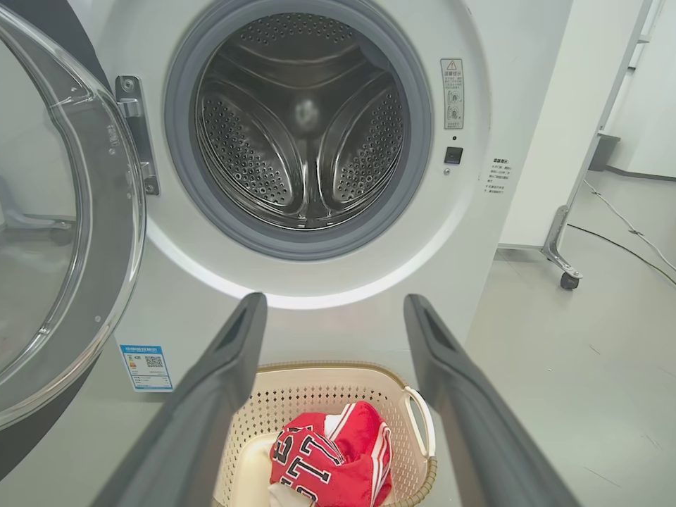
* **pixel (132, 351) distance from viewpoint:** 54.5 centimeters.
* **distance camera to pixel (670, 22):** 244.8 centimeters.
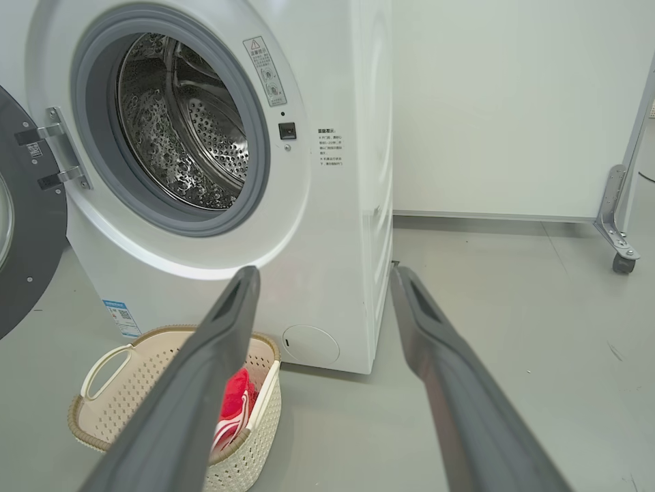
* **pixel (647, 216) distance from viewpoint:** 114.9 centimeters.
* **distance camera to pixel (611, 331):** 71.9 centimeters.
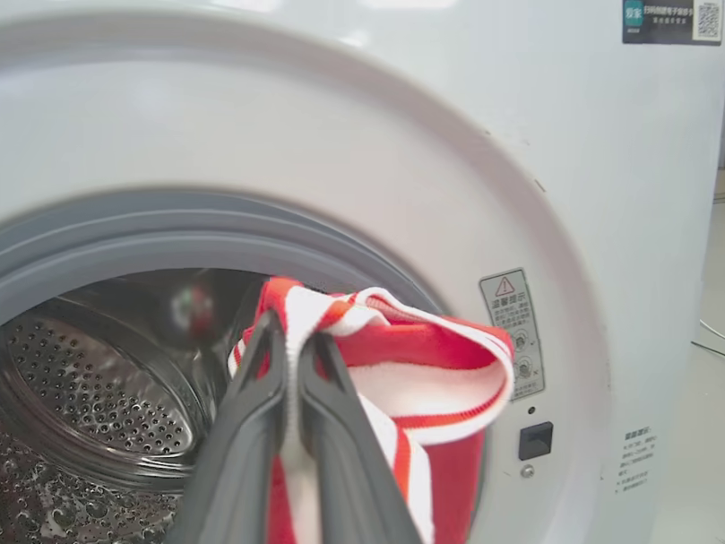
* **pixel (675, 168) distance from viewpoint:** 23.3 centimeters.
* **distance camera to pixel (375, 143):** 18.5 centimeters.
